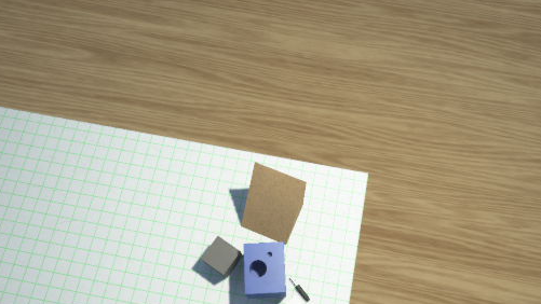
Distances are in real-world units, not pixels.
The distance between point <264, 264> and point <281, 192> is 117 millimetres.
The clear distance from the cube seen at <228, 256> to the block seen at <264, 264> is 7 millimetres.
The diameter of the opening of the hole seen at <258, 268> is 26 millimetres.
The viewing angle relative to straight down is 22 degrees.
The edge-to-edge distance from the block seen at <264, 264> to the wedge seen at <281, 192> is 10 millimetres.
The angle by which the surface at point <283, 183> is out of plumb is 31 degrees.
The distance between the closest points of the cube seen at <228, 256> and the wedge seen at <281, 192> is 39 millimetres.
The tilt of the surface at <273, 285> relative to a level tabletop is 0 degrees.
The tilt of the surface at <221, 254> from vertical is 90 degrees.
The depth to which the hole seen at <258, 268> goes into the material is 38 millimetres.
